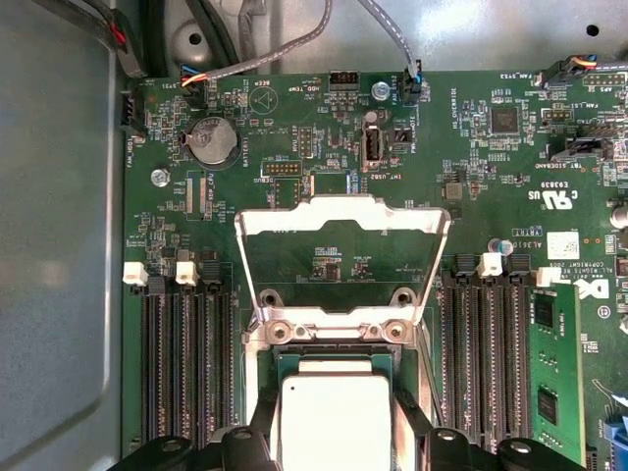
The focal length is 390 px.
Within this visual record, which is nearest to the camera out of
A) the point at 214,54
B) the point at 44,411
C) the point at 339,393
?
the point at 44,411

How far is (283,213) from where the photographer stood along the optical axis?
0.109m

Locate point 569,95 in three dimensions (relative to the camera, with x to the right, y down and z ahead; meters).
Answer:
(0.108, -0.061, 0.163)

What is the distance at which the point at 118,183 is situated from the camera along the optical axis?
164 mm

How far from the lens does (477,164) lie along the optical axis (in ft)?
0.533

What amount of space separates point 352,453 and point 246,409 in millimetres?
46

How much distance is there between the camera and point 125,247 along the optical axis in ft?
0.542

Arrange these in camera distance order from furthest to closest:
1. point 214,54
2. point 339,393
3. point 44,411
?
point 214,54 → point 339,393 → point 44,411

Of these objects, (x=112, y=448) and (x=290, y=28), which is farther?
(x=290, y=28)

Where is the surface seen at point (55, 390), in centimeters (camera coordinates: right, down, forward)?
(-8.6, 5.0, 12.7)

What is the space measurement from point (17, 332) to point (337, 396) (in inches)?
4.23

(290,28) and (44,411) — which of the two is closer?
(44,411)

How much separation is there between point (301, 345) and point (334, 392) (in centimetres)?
2.2

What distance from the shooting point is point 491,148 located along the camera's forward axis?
0.534 ft

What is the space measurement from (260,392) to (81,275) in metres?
0.080

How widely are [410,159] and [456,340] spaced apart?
0.077m

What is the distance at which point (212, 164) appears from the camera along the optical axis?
0.161 m

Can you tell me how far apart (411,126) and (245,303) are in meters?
0.102

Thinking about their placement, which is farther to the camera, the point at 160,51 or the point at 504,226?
the point at 160,51

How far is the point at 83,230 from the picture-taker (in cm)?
14.4

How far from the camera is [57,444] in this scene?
12.7cm

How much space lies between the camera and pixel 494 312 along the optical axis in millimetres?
155

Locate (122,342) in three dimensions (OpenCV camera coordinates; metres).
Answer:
(-0.081, 0.044, 0.163)
